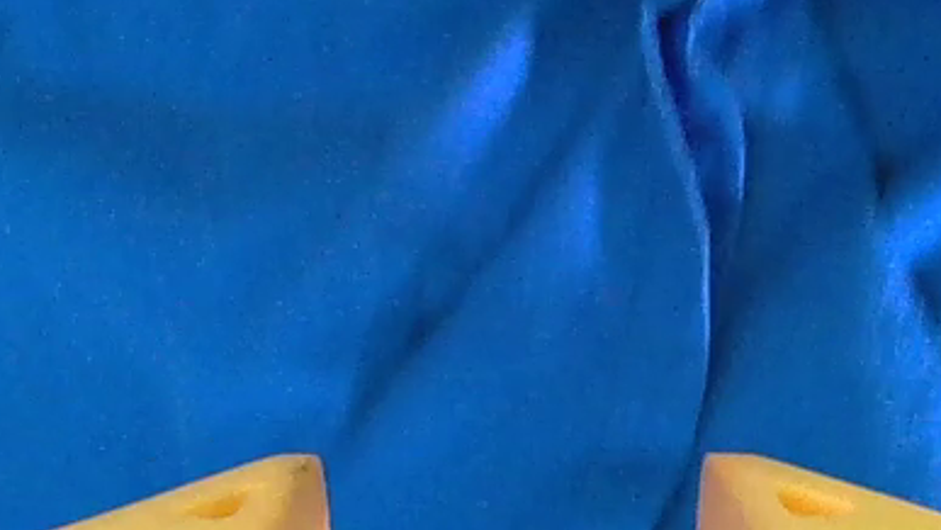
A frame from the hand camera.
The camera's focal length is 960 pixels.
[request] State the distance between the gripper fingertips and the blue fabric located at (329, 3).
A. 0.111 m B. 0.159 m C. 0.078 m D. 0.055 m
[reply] B.
